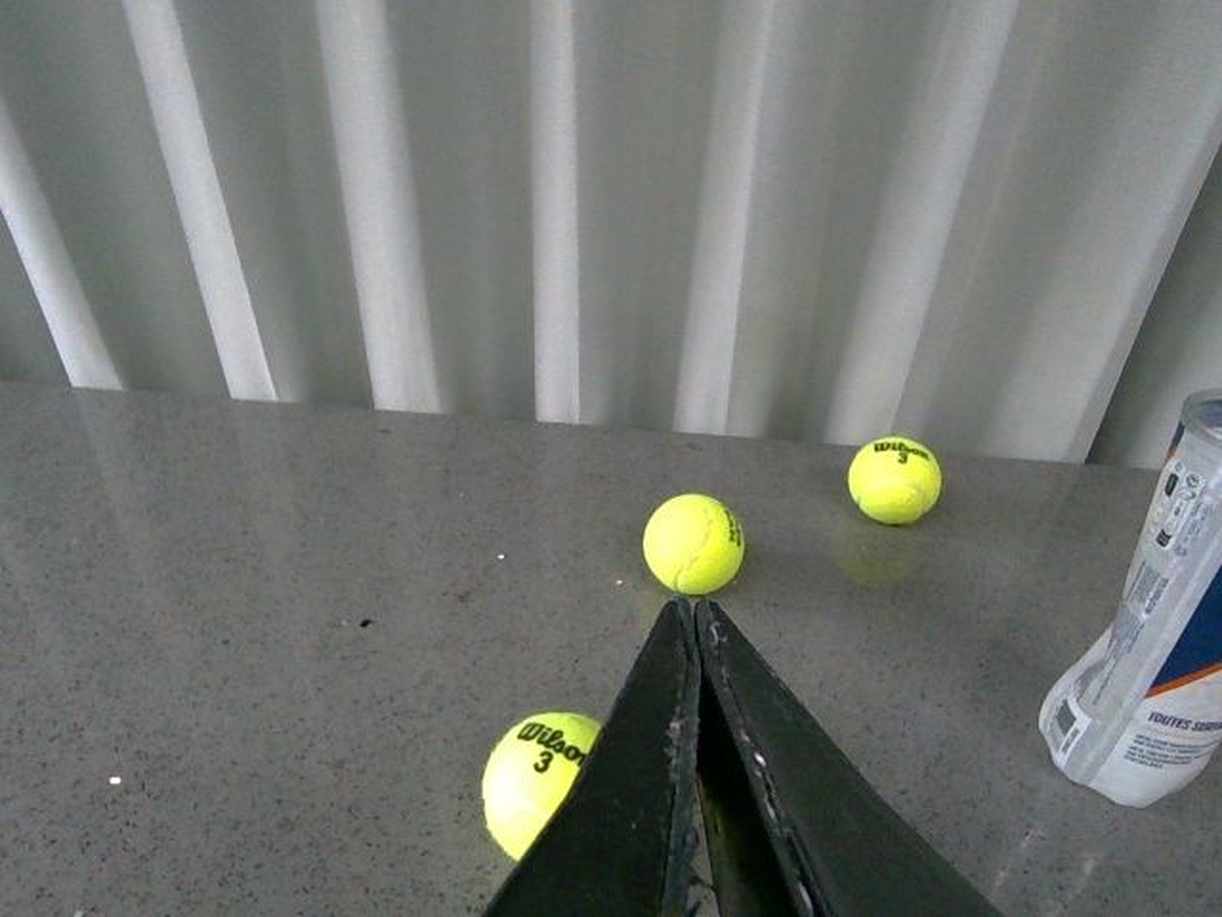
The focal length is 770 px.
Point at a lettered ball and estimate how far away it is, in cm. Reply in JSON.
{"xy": [892, 472], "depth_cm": 57.3}
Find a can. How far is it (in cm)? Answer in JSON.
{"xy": [1131, 721], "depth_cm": 36.6}
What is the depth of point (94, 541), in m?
0.532
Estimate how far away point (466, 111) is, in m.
0.591
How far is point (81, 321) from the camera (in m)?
0.694
